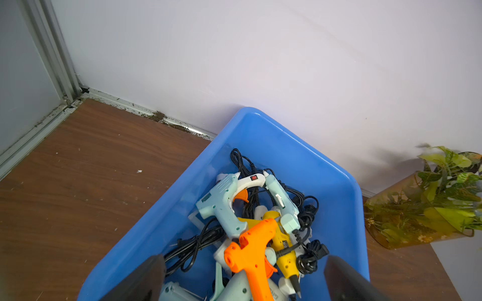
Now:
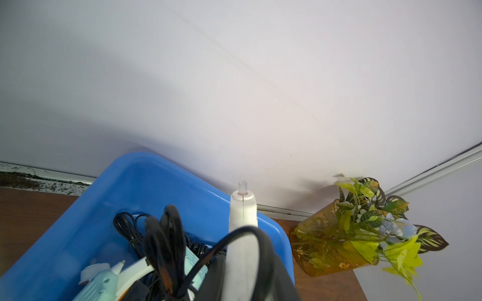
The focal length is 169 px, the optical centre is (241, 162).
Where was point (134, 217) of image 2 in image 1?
[241, 155]
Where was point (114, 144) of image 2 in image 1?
[234, 105]
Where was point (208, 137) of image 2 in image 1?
[294, 100]
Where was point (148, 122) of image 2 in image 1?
[257, 88]
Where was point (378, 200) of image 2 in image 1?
[481, 176]
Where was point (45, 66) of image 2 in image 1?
[217, 55]
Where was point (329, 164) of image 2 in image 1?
[411, 133]
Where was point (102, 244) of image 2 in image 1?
[224, 166]
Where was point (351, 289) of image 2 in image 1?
[437, 281]
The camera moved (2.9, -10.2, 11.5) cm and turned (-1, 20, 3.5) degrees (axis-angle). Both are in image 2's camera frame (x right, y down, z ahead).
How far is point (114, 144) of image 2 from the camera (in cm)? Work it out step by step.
In image 1: (234, 105)
Lens distortion: small
With the camera's turn undone = (234, 105) rotated by (1, -20, -3.5) degrees = (167, 99)
Parallax in x = 167 - 114 = 53 px
Pixels from centre = 167 - 241 = -74 px
Depth = (focal length * move right - pixels from centre * move ahead) / parallax = (169 * 2.9 - (-74) * 11.5) / 53 = (490.1 - (-851)) / 53 = 1341.1 / 53 = 25.3 cm
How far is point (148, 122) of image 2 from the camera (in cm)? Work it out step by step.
In image 1: (257, 88)
Lens distortion: small
With the camera's turn undone = (257, 88) rotated by (1, -20, -3.5) degrees = (192, 83)
Parallax in x = 192 - 148 = 44 px
Pixels from centre = 192 - 241 = -49 px
Depth = (focal length * move right - pixels from centre * move ahead) / parallax = (169 * 2.9 - (-49) * 11.5) / 44 = (490.1 - (-563.5)) / 44 = 1053.6 / 44 = 23.9 cm
